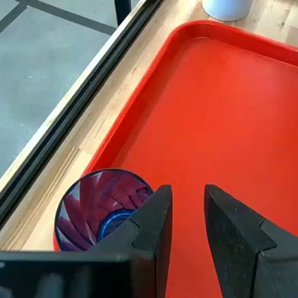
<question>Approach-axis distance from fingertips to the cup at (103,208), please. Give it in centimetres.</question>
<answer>12.7 cm</answer>
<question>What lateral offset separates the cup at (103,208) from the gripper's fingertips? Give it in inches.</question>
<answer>left: 2.8 in</answer>
